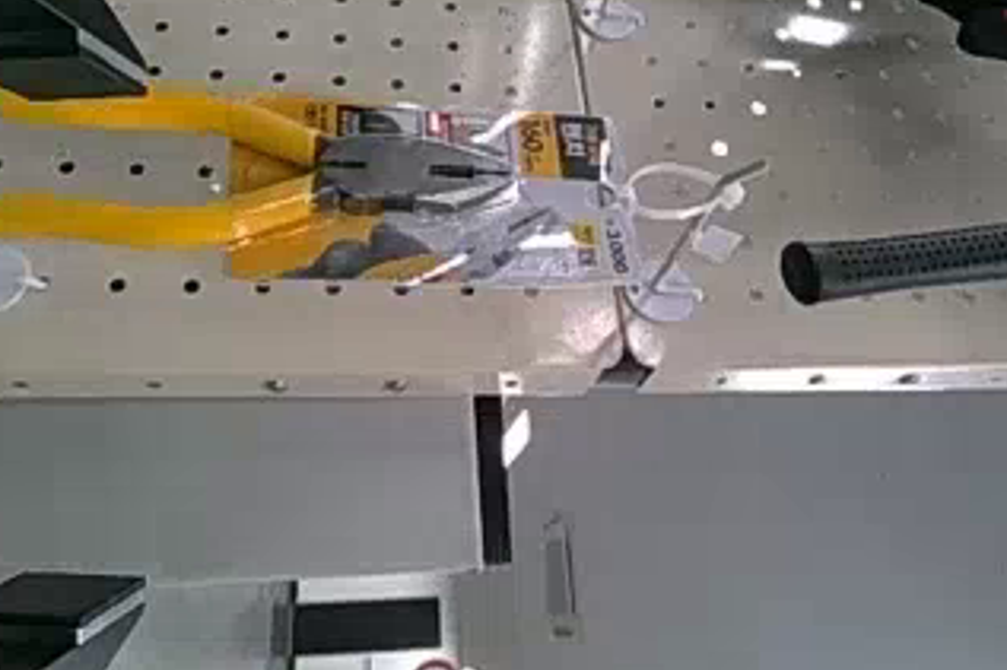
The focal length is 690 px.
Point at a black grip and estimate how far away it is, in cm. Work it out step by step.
Position in the image: (938, 265)
Edge pixels: (961, 230), (966, 283)
Apparent span = √((966 − 961)² + (283 − 230)²) = 53 px
Actual span ≈ 2.0 cm
Depth = focal length × actual span / apparent span = 690 × 2.0 / 53 = 26.0 cm
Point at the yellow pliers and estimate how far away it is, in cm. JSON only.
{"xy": [150, 227], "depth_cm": 19.4}
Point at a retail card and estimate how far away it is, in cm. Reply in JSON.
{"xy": [563, 157], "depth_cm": 24.4}
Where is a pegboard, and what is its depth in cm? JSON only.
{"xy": [306, 335], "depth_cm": 28.5}
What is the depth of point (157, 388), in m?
0.28
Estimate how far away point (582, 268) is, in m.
0.23
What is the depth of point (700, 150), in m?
0.36
